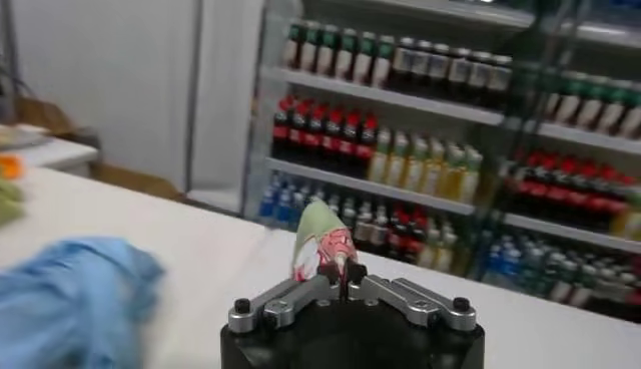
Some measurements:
depth of the spot at column 371, row 245
(A) 7.2 feet
(B) 4.7 feet
(C) 11.0 feet
=> B
Which one is deeper in the image, the spot at column 441, row 72 or the spot at column 189, row 195?
(A) the spot at column 189, row 195
(B) the spot at column 441, row 72
=> A
The spot at column 32, row 104: more than 4 feet from the lens or not?
(A) No
(B) Yes
=> B
the depth at the spot at column 372, row 53?
(A) 4.1 feet
(B) 2.0 feet
=> A
Tell me the distance between the camera and the spot at column 414, row 113.
(A) 2.7 feet
(B) 5.1 feet
=> B
So how far away from us is the spot at column 53, row 23 in this picture?
(A) 6.8 feet
(B) 10.1 feet
=> A
Measure the straight-line distance from the spot at column 372, row 53 to the spot at column 32, row 104.
(A) 65.7 feet
(B) 7.9 feet
(C) 16.0 feet
(D) 32.4 feet
=> B
